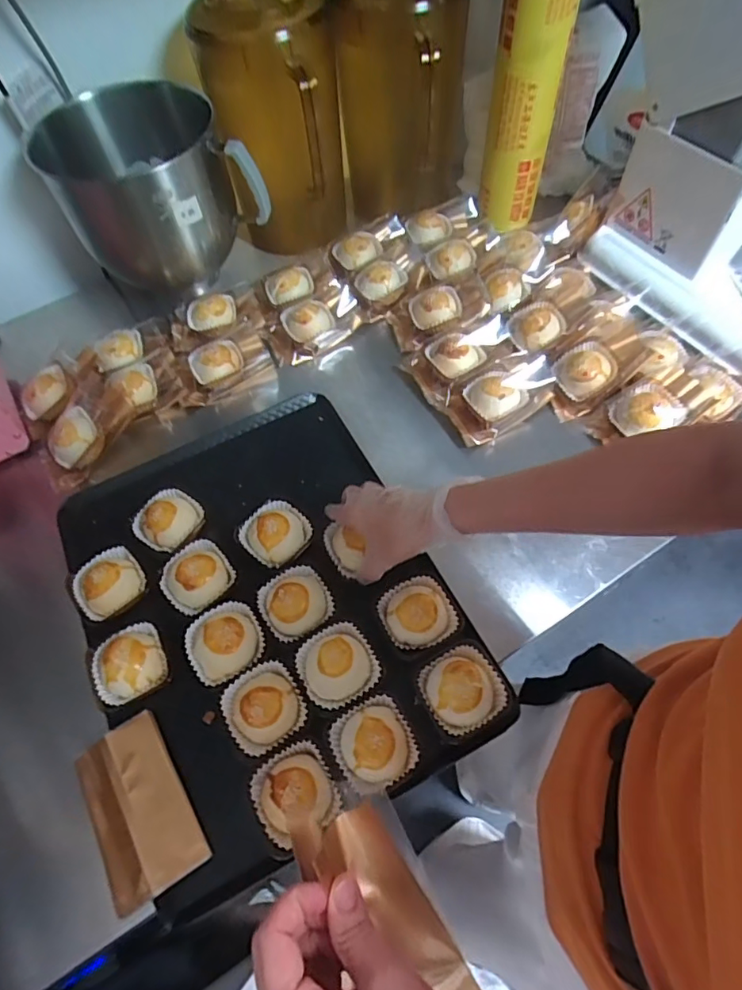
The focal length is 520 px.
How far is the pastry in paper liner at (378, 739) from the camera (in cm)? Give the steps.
Endpoints: (349, 710), (394, 785)
Real size ~ 7.4 cm
Size in the image = sqrt((394 - 349)**2 + (785 - 710)**2) = 87 px
Depth = focal length * real size / size in the image = 520 * 7.4 / 87 = 44.2 cm
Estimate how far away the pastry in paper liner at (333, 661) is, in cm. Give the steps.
Endpoints: (303, 686), (370, 646)
Real size ~ 7.1 cm
Size in the image = sqrt((370 - 303)**2 + (686 - 646)**2) = 78 px
Depth = focal length * real size / size in the image = 520 * 7.1 / 78 = 47.3 cm
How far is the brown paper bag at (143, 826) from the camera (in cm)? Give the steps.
Endpoints: (102, 737), (168, 889)
Real size ~ 14.7 cm
Size in the image = sqrt((168 - 102)**2 + (889 - 737)**2) = 166 px
Depth = focal length * real size / size in the image = 520 * 14.7 / 166 = 46.0 cm
